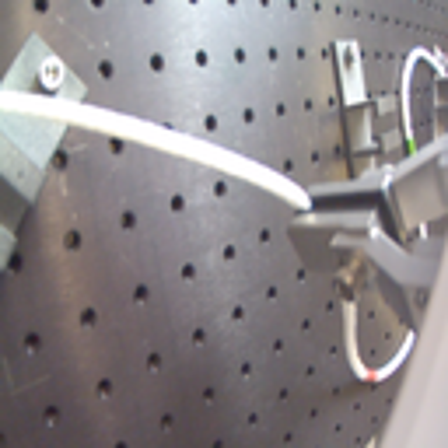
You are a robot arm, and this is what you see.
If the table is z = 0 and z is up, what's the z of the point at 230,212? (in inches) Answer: about 0 inches
